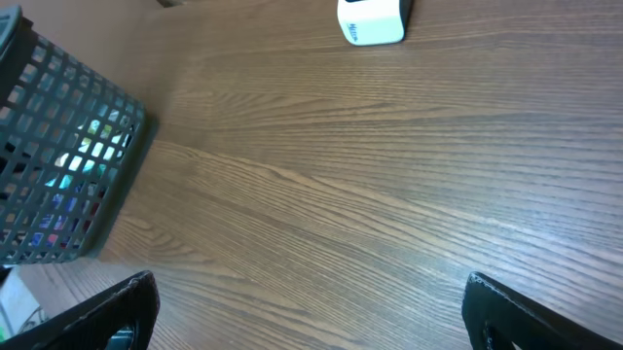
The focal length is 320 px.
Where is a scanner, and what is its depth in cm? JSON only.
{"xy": [371, 19], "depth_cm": 42.1}
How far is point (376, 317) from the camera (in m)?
0.34
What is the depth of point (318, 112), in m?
0.47
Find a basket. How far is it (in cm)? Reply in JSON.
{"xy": [67, 166], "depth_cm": 54.5}
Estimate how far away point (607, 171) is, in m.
0.28
